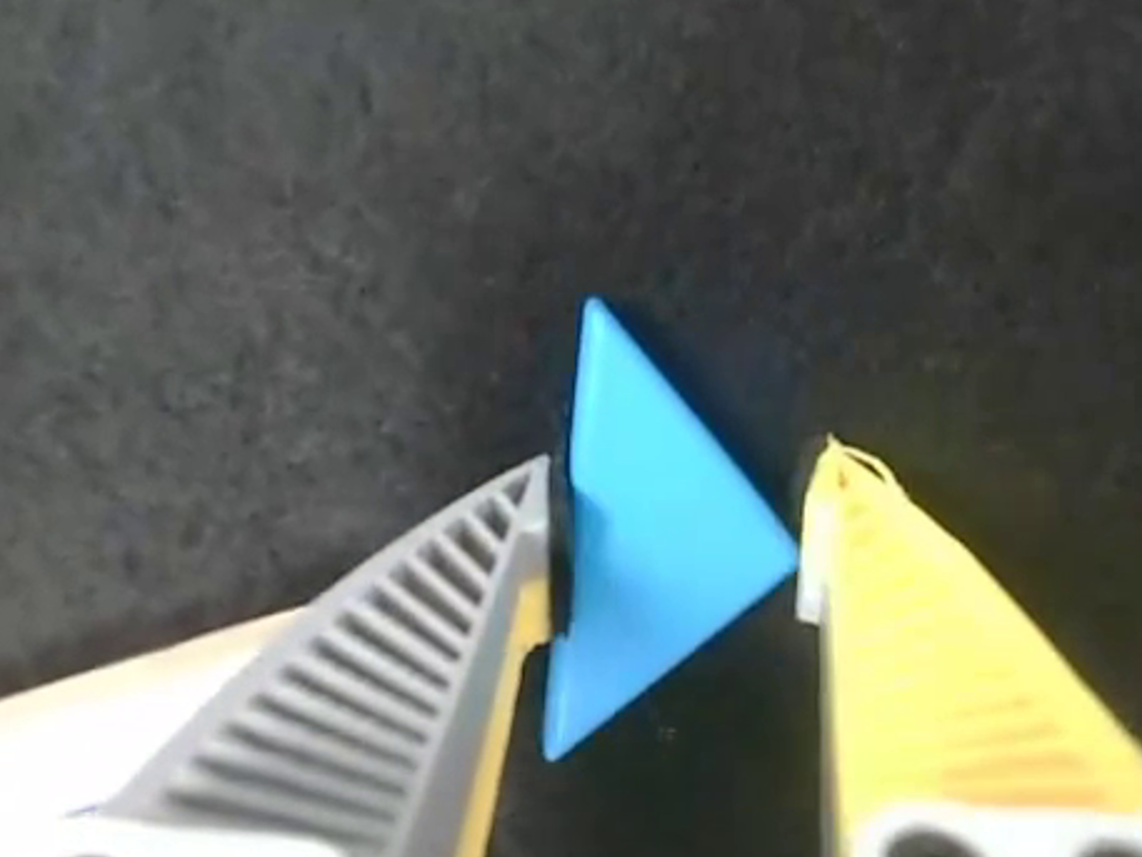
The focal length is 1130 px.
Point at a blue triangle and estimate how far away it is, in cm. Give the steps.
Location: (680, 545)
Edge pixels: (573, 529), (795, 551)
Apparent span = √((795 − 573)² + (551 − 529)²) = 223 px
True span ≈ 2.2 cm
Distance from the camera = focal length × true span ÷ apparent span = 1130 × 2.2 ÷ 223 = 11.1 cm
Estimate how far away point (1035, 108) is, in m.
0.112
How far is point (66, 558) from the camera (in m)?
0.116
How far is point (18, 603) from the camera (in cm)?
11.7
